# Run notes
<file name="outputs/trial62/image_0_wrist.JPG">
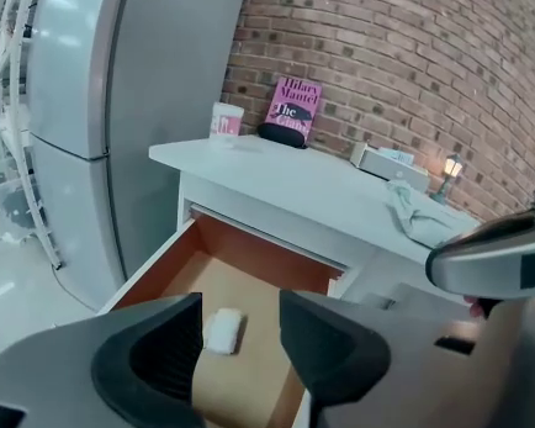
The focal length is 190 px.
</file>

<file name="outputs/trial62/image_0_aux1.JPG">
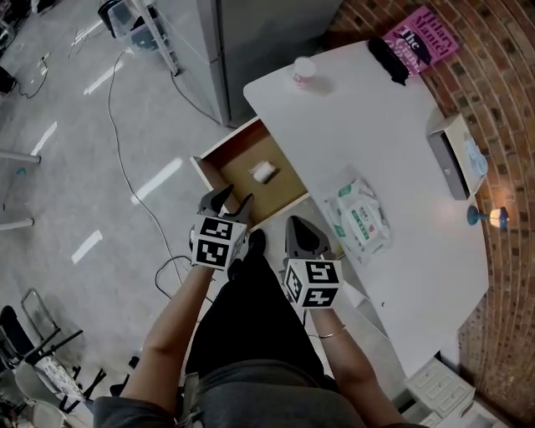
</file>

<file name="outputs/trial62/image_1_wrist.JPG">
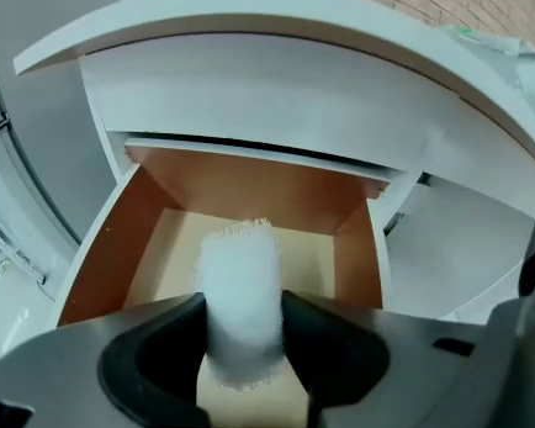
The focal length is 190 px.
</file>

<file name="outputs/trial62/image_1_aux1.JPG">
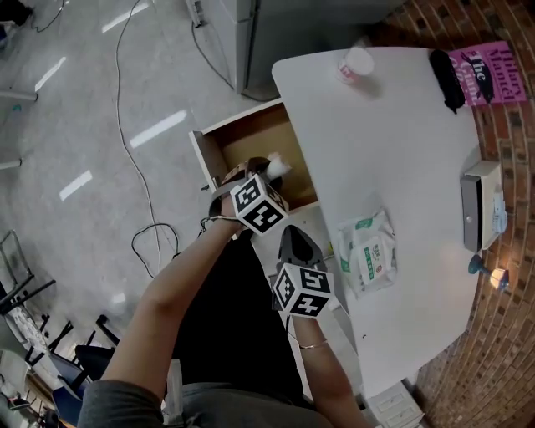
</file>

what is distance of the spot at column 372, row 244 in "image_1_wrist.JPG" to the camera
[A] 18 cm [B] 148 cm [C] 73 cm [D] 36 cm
A
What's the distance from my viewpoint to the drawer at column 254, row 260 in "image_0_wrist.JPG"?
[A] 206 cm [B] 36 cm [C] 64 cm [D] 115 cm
B
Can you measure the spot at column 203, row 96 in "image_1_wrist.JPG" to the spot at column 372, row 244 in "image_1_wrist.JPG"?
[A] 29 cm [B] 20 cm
B
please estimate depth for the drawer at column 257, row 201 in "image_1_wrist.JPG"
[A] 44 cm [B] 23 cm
B
